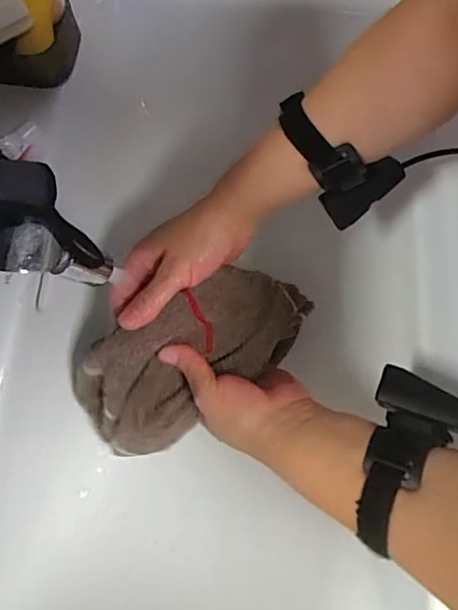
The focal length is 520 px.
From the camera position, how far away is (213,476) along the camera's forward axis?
22.24 inches

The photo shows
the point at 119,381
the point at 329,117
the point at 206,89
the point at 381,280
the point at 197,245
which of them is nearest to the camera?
the point at 329,117

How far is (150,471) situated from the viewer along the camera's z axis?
0.561 metres

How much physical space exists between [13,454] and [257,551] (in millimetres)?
234

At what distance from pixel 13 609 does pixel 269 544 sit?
212mm

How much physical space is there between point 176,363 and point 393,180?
0.767 ft

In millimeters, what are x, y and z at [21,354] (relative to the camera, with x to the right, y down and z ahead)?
(-184, 37, 496)

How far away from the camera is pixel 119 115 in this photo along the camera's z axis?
0.553 metres

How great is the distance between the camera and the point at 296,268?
0.519 m

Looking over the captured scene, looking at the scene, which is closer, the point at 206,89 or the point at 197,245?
the point at 197,245

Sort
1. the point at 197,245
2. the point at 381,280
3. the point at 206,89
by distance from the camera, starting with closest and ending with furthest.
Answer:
the point at 197,245 < the point at 381,280 < the point at 206,89

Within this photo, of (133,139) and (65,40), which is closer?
(65,40)

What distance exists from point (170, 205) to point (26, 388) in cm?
24.2

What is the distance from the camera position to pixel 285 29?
0.530m

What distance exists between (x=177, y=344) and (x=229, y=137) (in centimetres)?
27.3

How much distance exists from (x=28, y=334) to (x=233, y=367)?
0.621 feet

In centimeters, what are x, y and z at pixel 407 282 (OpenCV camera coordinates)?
(16.9, -2.5, 49.1)

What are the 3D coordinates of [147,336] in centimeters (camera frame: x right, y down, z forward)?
(-6.3, 1.9, 42.9)

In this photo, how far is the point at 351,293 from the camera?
0.518 m

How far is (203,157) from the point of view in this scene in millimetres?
602

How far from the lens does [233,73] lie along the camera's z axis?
554 millimetres

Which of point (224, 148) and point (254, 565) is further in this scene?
point (224, 148)

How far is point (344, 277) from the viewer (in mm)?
518
